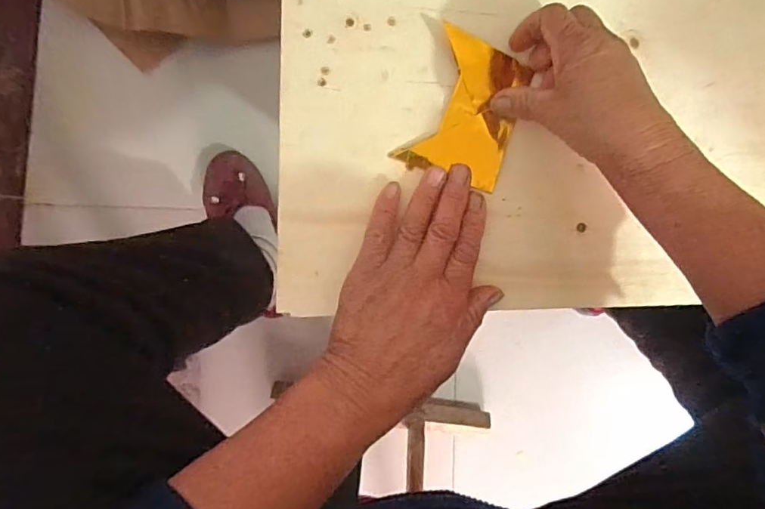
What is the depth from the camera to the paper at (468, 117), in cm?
35.2
